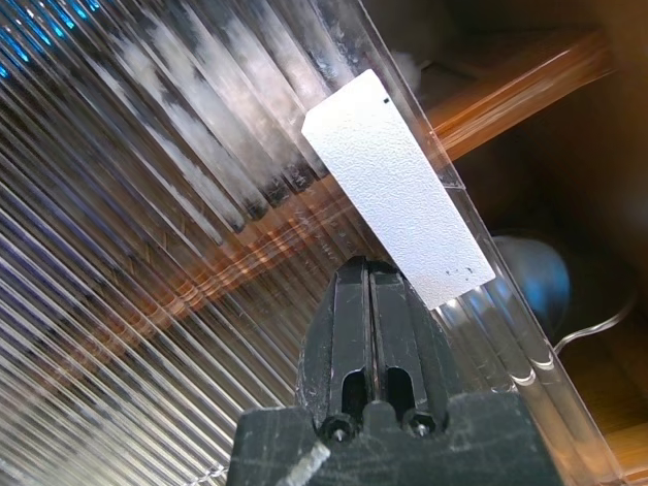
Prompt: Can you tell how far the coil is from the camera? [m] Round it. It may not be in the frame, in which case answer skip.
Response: skip

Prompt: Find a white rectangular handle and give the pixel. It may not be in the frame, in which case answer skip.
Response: (x=395, y=186)

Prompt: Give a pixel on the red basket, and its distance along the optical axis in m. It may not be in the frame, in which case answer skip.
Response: skip

